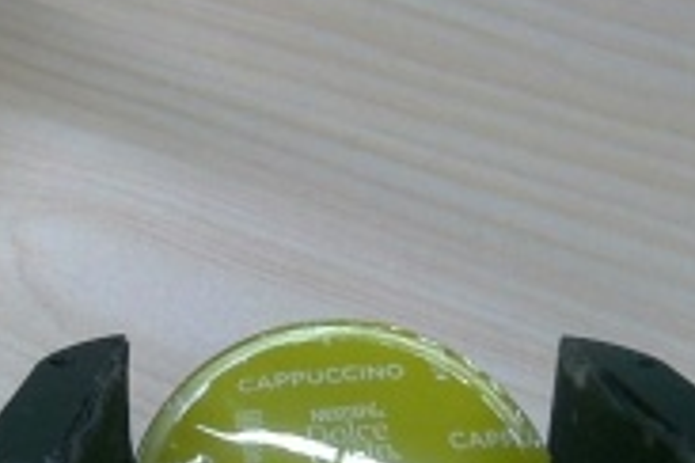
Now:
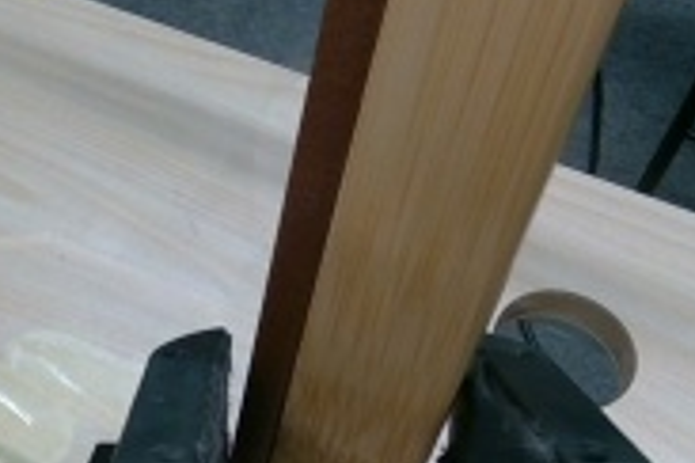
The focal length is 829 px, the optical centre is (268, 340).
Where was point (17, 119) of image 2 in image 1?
out of view
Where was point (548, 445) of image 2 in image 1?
on the gripper
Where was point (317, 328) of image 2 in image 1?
moved
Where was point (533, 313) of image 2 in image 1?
out of view
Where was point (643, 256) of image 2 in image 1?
out of view
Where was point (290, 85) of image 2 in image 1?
out of view
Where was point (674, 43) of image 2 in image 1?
out of view
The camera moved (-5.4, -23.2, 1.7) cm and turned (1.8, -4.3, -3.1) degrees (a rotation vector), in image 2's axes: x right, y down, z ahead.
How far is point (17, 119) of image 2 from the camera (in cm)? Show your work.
Same point in image 1: out of view, so can't triangulate
Depth by eye ≈ 35.0 cm
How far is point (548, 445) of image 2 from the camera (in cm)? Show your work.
Same point in image 1: it moves with the camera, so can't triangulate
Depth by eye ≈ 7.4 cm
